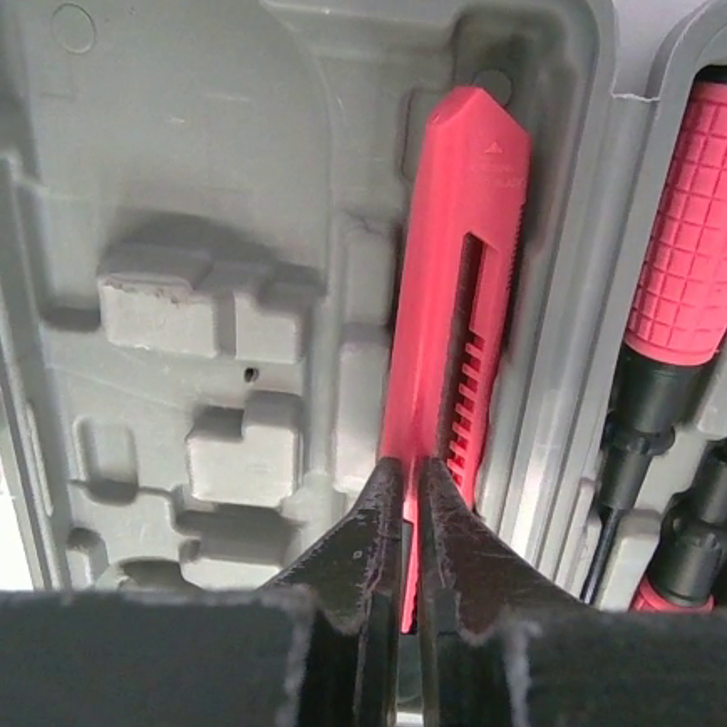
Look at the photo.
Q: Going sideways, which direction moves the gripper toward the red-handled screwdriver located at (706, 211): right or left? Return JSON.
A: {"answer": "right"}
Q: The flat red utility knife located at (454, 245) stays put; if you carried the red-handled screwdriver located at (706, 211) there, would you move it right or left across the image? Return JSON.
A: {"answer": "left"}
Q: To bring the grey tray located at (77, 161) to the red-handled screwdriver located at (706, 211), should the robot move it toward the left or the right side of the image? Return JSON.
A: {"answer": "right"}
